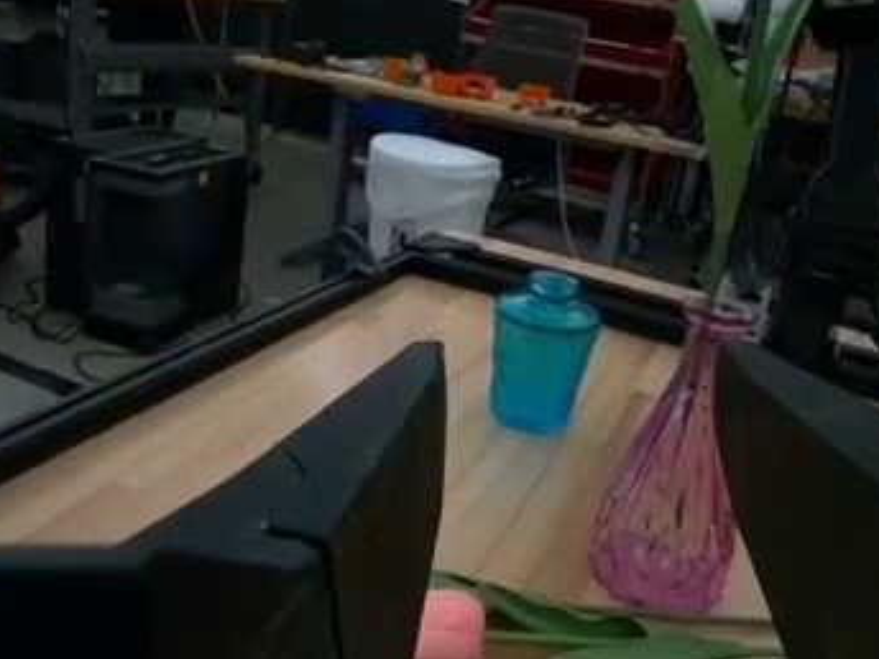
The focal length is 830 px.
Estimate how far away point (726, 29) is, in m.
2.465
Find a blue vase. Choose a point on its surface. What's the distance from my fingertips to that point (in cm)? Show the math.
Where the fingertips would meet: pixel (588, 384), depth ≈ 11.0 cm
Blue vase: pixel (545, 353), depth ≈ 52.2 cm
Ahead = object depth − fingertip depth = 52.2 − 11.0 = 41.2 cm
Right of the fingertips ≈ 1.1 cm
Down from the fingertips ≈ 5.3 cm
Total distance = √(ahead² + right² + down²) = √(41.2² + 1.1² + 5.3²) = 41.6 cm
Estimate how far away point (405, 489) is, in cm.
8.2
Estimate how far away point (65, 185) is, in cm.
236.1
